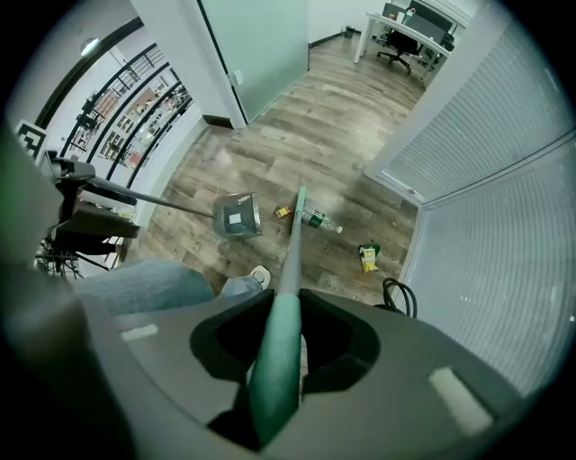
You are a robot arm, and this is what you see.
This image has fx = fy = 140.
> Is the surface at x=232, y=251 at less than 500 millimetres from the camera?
Nope.
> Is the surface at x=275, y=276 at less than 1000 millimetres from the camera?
Yep.
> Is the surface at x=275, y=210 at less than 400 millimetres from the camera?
Nope.
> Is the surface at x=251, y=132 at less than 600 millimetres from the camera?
Nope.
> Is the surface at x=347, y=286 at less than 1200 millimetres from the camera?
Yep.
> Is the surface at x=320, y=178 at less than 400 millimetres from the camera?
Nope.
